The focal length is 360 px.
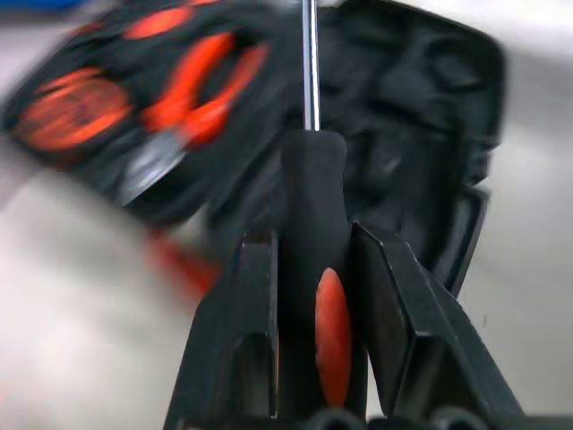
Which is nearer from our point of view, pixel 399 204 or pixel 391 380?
pixel 391 380

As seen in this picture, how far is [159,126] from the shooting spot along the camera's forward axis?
190 millimetres

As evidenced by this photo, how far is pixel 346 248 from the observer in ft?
0.280

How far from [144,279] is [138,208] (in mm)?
35

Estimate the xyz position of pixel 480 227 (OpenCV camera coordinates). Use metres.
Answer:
(0.107, 0.006, 0.192)

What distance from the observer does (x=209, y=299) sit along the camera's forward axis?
66 millimetres

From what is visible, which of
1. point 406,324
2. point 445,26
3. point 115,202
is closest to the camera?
point 406,324

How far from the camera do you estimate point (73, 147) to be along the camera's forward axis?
0.604 ft

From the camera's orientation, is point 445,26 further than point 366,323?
Yes

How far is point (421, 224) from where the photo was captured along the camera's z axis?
0.186 metres

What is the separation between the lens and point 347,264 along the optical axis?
0.083m

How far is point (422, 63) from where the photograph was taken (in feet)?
0.754

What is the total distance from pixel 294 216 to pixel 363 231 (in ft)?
0.057

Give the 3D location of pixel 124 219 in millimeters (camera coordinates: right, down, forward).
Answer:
(-79, 1, 173)

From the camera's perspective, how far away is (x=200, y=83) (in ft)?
0.672

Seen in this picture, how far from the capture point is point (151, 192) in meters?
0.177

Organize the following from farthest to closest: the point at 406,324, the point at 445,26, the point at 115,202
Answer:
the point at 445,26 > the point at 115,202 > the point at 406,324

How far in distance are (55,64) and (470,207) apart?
25.1 centimetres

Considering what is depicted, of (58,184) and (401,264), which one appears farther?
(58,184)

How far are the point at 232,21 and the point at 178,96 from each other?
0.225 ft

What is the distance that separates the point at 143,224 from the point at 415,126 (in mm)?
163

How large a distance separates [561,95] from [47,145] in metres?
0.320

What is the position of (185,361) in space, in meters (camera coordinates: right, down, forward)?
(-0.016, 0.023, 0.056)
